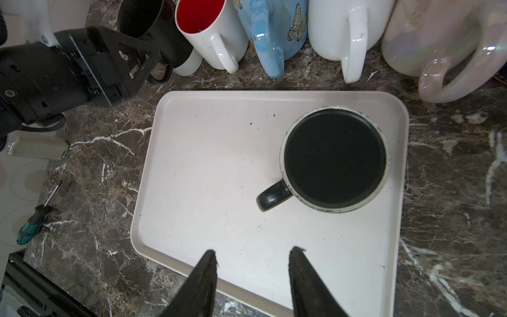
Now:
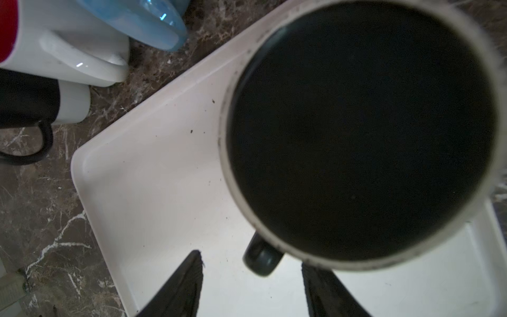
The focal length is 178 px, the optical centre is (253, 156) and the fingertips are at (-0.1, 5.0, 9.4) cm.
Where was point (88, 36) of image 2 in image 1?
[229, 43]
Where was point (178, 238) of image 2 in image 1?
[201, 182]
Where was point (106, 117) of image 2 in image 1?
[201, 84]
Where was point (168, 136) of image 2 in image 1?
[234, 117]
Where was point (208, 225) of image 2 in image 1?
[226, 184]
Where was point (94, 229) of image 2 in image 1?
[149, 144]
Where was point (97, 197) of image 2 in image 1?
[162, 126]
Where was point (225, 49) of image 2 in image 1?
[298, 93]
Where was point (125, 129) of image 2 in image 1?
[210, 98]
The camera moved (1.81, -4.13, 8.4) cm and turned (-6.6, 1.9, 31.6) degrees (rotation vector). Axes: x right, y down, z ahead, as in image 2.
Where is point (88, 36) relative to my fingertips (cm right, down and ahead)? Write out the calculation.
Same point in image 1: (229, 43)
Lens distortion: small, but non-square pixels can throw off triangulation
Depth ≈ 15.2 cm
Right of the camera ≈ -14.2 cm
Down from the camera ≈ -9.7 cm
Offset = (right, down, depth) − fingertips = (-14.2, -9.7, 15.2) − (-0.1, 5.0, 9.4) = (-14.1, -14.7, 5.8) cm
If I closed now, would that point be between the fingertips? no
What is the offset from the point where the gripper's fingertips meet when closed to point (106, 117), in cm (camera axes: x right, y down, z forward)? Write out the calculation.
Same point in image 1: (201, 84)
Lens distortion: small, but non-square pixels can throw off triangulation
Depth ≈ 22.0 cm
Right of the camera ≈ -18.3 cm
Down from the camera ≈ -4.5 cm
Offset = (right, down, depth) − fingertips = (-18.3, -4.5, 22.0) − (-0.1, 5.0, 9.4) = (-18.2, -9.5, 12.6) cm
If I closed now, would that point be between the fingertips? no
